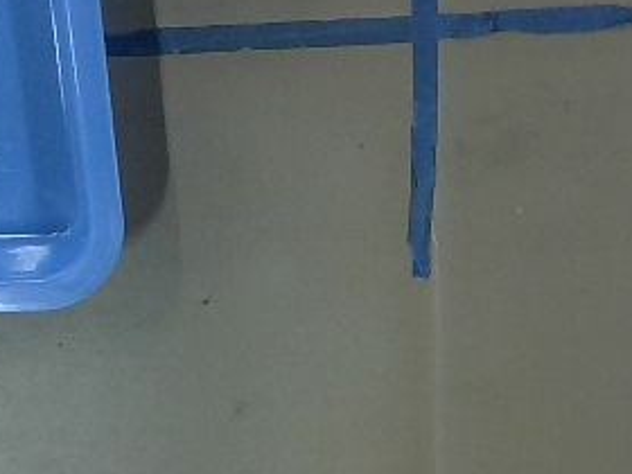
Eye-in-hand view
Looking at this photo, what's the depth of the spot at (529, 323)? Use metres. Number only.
0.440

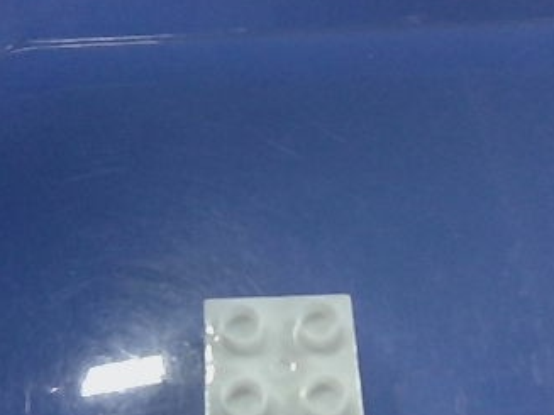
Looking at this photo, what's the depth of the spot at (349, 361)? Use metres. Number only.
0.158

